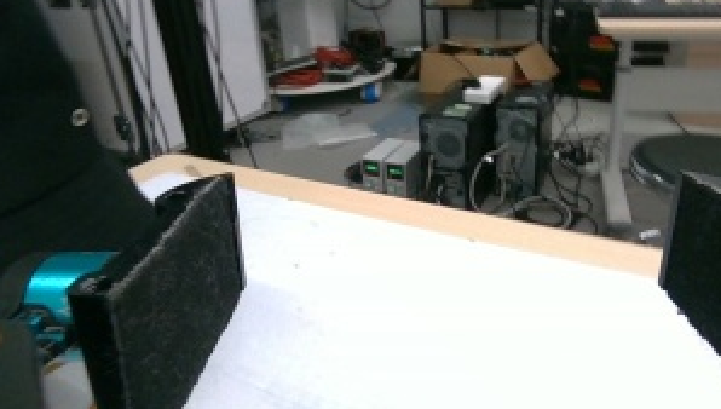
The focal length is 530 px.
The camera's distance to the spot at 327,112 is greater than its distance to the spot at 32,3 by 274 cm.
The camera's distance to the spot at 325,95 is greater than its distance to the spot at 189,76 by 186 cm.
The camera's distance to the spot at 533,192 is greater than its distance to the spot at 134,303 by 170 cm.
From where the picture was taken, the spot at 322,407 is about 31 cm away.
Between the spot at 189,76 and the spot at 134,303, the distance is 145 cm.
